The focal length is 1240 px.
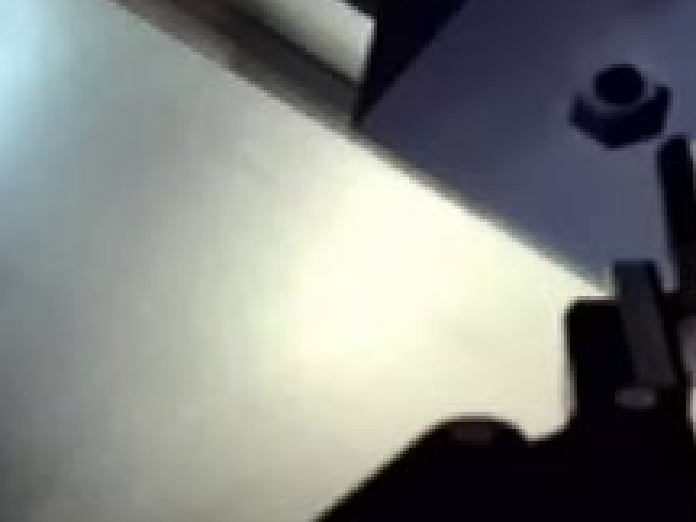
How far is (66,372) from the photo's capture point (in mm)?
396

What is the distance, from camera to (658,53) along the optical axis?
0.722 feet

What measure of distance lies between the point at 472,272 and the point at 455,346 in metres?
0.03

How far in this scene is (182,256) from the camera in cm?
35.2

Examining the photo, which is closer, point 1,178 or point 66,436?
point 1,178

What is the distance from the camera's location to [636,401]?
0.440 ft

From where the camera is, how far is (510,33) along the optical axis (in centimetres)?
22.2

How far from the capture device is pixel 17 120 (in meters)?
0.33

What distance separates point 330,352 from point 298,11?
11.3 centimetres

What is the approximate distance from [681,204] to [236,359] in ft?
0.71

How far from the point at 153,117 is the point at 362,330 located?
3.63 inches

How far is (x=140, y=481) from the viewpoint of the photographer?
0.43 m

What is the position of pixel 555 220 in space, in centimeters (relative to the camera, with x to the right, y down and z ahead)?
(4.2, -0.8, 25.0)

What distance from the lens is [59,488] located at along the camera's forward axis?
0.44m

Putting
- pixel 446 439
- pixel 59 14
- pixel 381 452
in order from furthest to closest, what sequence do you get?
pixel 381 452 → pixel 59 14 → pixel 446 439

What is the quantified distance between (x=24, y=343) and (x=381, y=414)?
11.7cm

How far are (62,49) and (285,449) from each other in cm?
16.3

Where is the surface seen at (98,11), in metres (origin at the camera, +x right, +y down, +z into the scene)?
(-0.062, -0.061, 0.298)

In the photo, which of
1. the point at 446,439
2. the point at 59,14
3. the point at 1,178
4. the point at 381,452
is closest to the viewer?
the point at 446,439

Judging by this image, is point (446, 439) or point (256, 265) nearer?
point (446, 439)

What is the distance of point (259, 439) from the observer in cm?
40.8

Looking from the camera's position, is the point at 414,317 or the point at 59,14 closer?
the point at 59,14

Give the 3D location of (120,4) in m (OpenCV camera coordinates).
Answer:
(-0.056, -0.062, 0.297)
